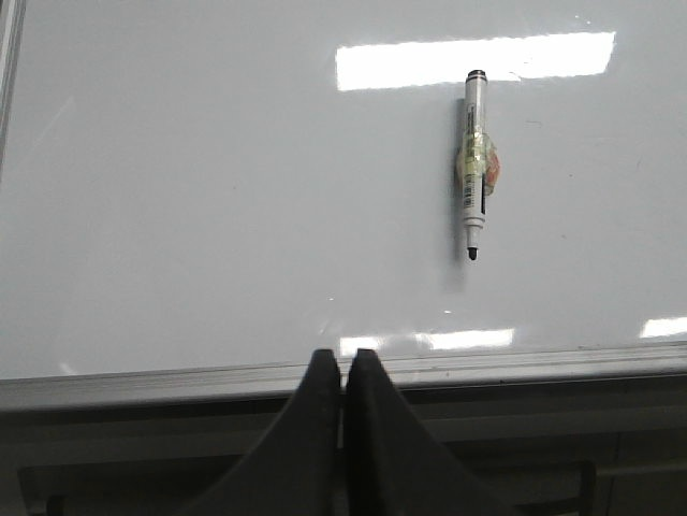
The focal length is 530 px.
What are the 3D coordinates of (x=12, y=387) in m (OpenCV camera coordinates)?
(-0.199, 0.090, 0.320)

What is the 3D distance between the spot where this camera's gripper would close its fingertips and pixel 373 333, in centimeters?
22.8

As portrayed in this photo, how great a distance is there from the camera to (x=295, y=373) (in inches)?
12.93

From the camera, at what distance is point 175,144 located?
0.37 meters

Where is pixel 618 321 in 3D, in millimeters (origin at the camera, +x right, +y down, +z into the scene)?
(181, 56, 353)

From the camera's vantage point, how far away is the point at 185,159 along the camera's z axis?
0.36m

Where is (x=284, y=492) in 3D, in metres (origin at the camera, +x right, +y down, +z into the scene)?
(-0.007, 0.031, 0.065)

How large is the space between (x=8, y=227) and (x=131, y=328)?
10.6 centimetres

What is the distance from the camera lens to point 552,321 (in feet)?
1.15

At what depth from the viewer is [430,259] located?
1.167 ft

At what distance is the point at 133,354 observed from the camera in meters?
0.33

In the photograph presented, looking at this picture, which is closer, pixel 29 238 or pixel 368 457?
pixel 368 457

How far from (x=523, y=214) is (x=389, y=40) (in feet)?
0.53

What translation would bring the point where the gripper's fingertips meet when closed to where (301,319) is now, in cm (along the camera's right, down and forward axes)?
(-2.7, 2.1, 22.4)

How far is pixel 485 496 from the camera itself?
2.61 inches

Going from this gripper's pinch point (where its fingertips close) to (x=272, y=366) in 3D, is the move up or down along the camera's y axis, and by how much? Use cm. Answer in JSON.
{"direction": "down", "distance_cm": 4.8}

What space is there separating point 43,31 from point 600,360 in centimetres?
44.7

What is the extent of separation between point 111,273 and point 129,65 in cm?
15.2

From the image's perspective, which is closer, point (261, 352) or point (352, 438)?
point (352, 438)

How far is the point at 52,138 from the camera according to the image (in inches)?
14.31

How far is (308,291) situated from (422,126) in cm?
14.4

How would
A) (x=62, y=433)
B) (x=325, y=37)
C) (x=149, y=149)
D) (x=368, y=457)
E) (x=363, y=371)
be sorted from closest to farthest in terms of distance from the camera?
(x=368, y=457)
(x=363, y=371)
(x=62, y=433)
(x=149, y=149)
(x=325, y=37)

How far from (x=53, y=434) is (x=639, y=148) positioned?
436 mm

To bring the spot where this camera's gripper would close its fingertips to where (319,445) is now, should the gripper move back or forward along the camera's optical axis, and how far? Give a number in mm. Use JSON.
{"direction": "back", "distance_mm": 40}

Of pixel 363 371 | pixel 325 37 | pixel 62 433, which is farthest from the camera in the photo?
pixel 325 37

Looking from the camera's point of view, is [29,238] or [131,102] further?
[131,102]

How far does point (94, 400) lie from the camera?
316mm
